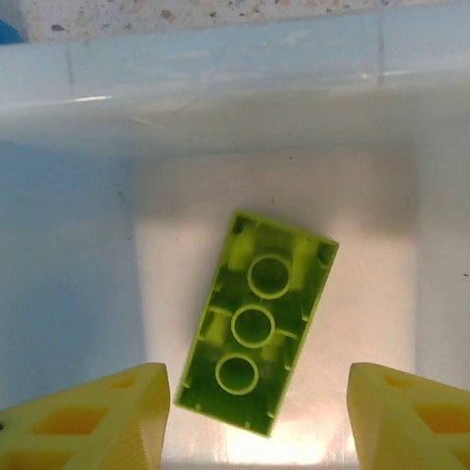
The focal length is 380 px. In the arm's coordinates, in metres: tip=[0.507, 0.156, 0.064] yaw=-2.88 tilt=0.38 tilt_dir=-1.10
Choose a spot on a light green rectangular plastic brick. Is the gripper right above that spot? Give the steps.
Light green rectangular plastic brick: pixel (256, 323)
Where the gripper would land: (263, 347)
Offset right in the image ≈ -0.003 m
Offset up in the image ≈ 0.006 m
Image right, in the arm's axes = (cos(yaw), sin(yaw)) = (cos(-2.88), sin(-2.88)) = (-0.966, -0.259)
Image up, in the arm's axes = (-sin(yaw), cos(yaw)) = (0.259, -0.966)
Move = offset right × image right + offset up × image up = -0.003 × (-0.966, -0.259) + 0.006 × (0.259, -0.966) = (0.004, -0.005) m
Target = tip + move = (0.507, 0.156) + (0.004, -0.005) = (0.511, 0.151) m
Distance to move = √(0.004² + (-0.005)²) = 0.006 m
Lined up (within 0.02 m)? 0.006 < 0.02, so yes
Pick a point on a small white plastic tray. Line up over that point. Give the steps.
Small white plastic tray: pixel (231, 88)
Where the gripper would land: (263, 347)
Offset right in the image ≈ -0.001 m
Offset up in the image ≈ 0.060 m
Image right, in the arm's axes = (cos(yaw), sin(yaw)) = (cos(-2.88), sin(-2.88)) = (-0.966, -0.259)
Image up, in the arm's axes = (-sin(yaw), cos(yaw)) = (0.259, -0.966)
Move = offset right × image right + offset up × image up = -0.001 × (-0.966, -0.259) + 0.060 × (0.259, -0.966) = (0.017, -0.058) m
Target = tip + move = (0.507, 0.156) + (0.017, -0.058) = (0.524, 0.098) m
Distance to move = √(0.017² + (-0.058)²) = 0.060 m
Lined up already (within 0.02 m)? 0.060 ≥ 0.02, so no
